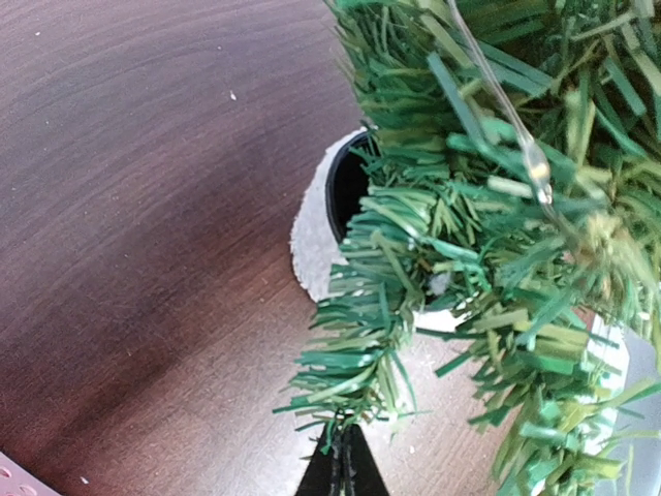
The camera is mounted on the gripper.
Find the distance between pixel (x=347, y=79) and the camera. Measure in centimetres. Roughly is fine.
Pixel (x=347, y=79) has a depth from the camera of 27 cm.

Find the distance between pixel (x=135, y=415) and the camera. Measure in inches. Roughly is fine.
In camera coordinates, pixel (x=135, y=415) has a depth of 6 in.

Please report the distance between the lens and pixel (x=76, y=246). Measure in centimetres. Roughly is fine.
Looking through the camera, pixel (x=76, y=246) is about 15 cm away.

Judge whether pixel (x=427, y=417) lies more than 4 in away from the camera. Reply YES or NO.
YES

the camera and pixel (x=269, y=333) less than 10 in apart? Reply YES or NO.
YES

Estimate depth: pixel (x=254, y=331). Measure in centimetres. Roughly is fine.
The z-distance from the camera to pixel (x=254, y=331) is 18 cm.

